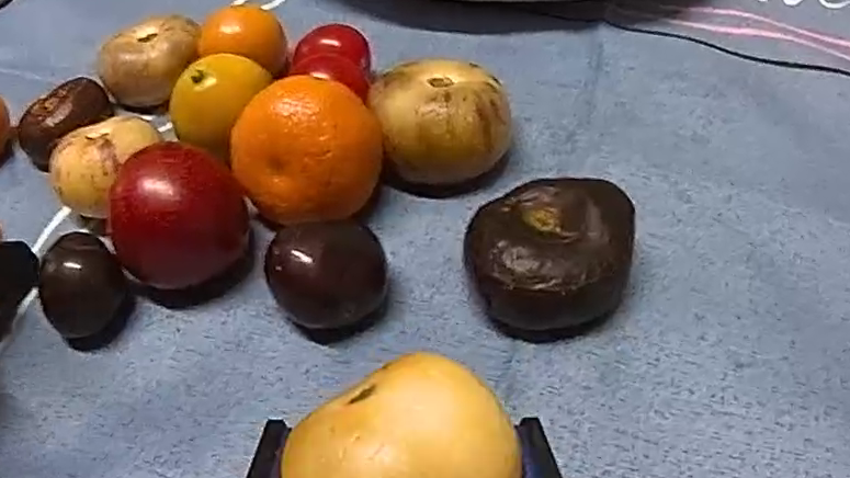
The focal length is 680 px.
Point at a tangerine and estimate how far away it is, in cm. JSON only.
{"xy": [304, 148], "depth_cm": 17.8}
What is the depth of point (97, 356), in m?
0.177
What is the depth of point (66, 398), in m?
0.168
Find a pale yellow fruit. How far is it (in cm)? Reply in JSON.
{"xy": [401, 475], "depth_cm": 9.7}
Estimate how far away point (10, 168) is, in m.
0.243
